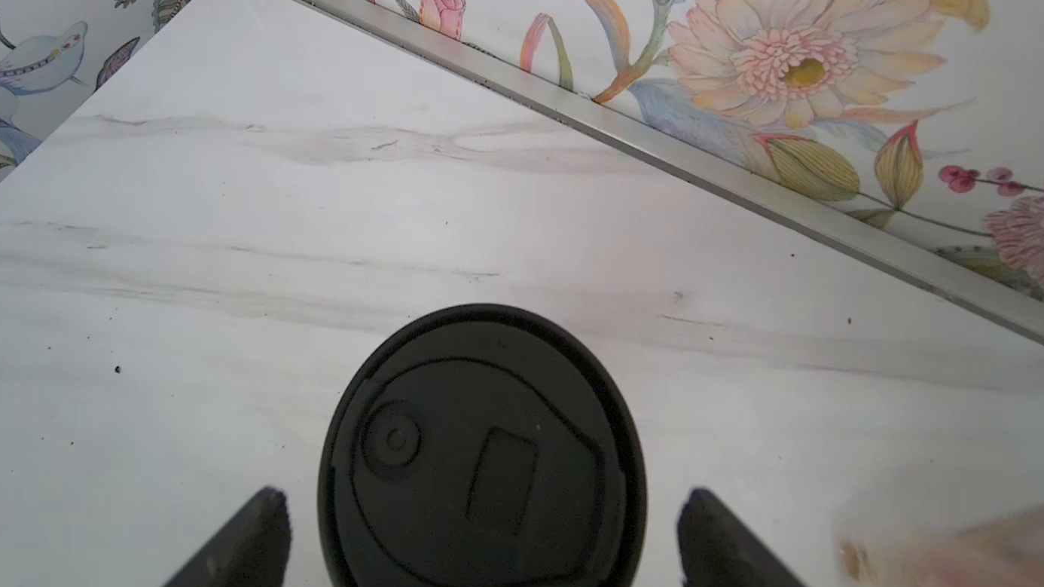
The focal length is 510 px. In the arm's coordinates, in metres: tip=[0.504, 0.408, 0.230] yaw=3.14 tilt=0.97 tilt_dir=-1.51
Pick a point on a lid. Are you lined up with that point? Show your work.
Lid: pixel (480, 498)
Going straight down, the gripper lands at: (492, 525)
Gap right in the picture ≈ -0.003 m
Gap up in the picture ≈ 0.005 m
Picture right, in the arm's axes = (cos(yaw), sin(yaw)) = (cos(3.14), sin(3.14)) = (-1.000, 0.002)
Picture up, in the arm's axes = (-sin(yaw), cos(yaw)) = (-0.002, -1.000)
Move = gap right · picture right + gap up · picture up = -0.003 · (-1.000, 0.002) + 0.005 · (-0.002, -1.000) = (0.003, -0.005) m
Goal = tip + move = (0.504, 0.408) + (0.003, -0.005) = (0.507, 0.403) m
Distance to move = √(0.003² + (-0.005)²) = 0.006 m
Lined up (within 0.02 m)? 0.006 < 0.02, so yes
